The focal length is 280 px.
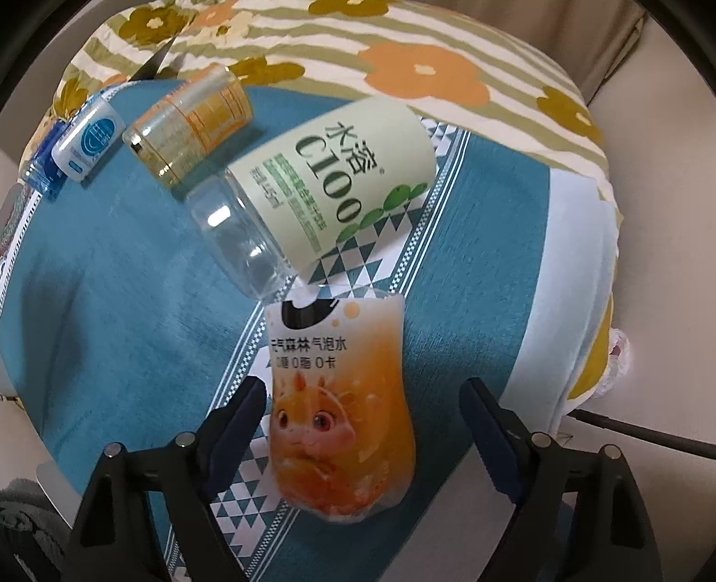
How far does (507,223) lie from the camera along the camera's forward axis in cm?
16.4

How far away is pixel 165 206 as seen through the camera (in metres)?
0.160

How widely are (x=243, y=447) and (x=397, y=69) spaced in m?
0.645

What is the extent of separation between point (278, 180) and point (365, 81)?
0.500 meters

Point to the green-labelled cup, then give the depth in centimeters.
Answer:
[323, 187], 10.3 centimeters

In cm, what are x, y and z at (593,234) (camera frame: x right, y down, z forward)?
(15.1, -3.9, 13.2)

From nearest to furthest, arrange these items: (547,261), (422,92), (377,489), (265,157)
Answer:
(377,489) → (265,157) → (547,261) → (422,92)

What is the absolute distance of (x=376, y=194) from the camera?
0.115 metres

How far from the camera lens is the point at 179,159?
13.7 centimetres

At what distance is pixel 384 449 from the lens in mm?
84

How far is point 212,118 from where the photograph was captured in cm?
13.5

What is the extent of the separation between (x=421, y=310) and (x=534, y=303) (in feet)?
0.239

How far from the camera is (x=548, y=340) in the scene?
0.118 metres

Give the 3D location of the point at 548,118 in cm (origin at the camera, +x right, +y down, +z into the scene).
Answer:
(41.0, -38.4, 42.4)

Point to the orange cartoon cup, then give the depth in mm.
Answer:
(342,416), 82 mm

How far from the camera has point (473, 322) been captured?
14.7 cm

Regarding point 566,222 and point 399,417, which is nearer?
point 399,417

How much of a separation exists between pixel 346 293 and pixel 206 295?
0.082m

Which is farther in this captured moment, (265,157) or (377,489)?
(265,157)
